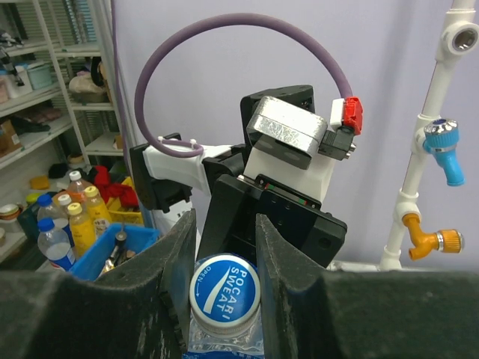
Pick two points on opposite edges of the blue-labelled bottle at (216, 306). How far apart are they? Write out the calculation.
Actual size ≈ 2.6 cm
Endpoints: (191, 306), (259, 306)
Size in pixels = 259 − 191 = 68 px
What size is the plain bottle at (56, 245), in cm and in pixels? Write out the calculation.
Actual size ≈ 12.6 cm
Endpoints: (38, 225), (73, 264)
Size in pixels = √((73 − 38)² + (264 − 225)²) = 52 px
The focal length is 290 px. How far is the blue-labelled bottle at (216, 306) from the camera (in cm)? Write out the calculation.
Depth = focal length × actual size ÷ size in pixels = 290 × 2.6 ÷ 68 = 11.1 cm
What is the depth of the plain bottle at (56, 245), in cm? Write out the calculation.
Depth = focal length × actual size ÷ size in pixels = 290 × 12.6 ÷ 52 = 70.3 cm
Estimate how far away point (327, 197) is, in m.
0.777
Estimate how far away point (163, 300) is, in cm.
8.5
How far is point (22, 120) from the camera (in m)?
2.194
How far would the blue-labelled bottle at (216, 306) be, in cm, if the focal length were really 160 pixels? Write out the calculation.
Depth = focal length × actual size ÷ size in pixels = 160 × 2.6 ÷ 68 = 6.1 cm
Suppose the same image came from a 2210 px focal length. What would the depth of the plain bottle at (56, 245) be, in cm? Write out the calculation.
Depth = focal length × actual size ÷ size in pixels = 2210 × 12.6 ÷ 52 = 535.5 cm
